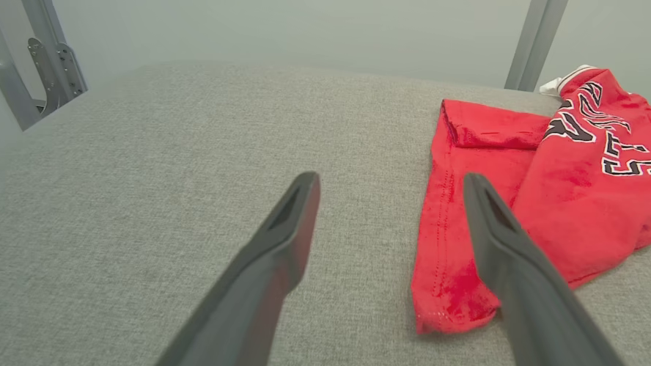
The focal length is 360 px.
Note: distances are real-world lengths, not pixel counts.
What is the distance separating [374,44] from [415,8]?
10.4 cm

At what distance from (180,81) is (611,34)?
75.6cm

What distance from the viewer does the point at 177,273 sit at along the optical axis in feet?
0.691

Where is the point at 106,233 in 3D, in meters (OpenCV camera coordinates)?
(-0.128, 0.029, 0.232)

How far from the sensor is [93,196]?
256 mm

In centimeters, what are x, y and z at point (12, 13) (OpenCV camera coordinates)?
(-56.7, -30.8, 69.5)

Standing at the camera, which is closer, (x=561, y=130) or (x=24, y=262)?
(x=24, y=262)

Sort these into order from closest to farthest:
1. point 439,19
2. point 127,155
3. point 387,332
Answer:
point 387,332
point 127,155
point 439,19

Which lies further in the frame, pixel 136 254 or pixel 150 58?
pixel 150 58

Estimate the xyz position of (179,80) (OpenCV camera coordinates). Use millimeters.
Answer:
(-152, -109, 400)

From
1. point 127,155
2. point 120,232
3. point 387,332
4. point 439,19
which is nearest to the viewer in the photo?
point 387,332

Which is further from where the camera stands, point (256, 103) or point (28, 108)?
point (28, 108)

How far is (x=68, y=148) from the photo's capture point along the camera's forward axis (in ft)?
0.990

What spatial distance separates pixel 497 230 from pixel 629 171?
0.280 m

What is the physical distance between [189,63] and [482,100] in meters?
0.341

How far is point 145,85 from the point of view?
388 millimetres

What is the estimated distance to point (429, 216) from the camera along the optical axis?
23.5 cm

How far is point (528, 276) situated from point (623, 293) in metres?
0.186

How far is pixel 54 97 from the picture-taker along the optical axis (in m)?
0.824

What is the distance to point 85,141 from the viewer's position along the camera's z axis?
0.310m

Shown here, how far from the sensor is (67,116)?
13.48 inches

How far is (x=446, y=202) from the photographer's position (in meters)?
0.241

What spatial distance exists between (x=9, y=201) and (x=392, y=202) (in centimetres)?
25.1
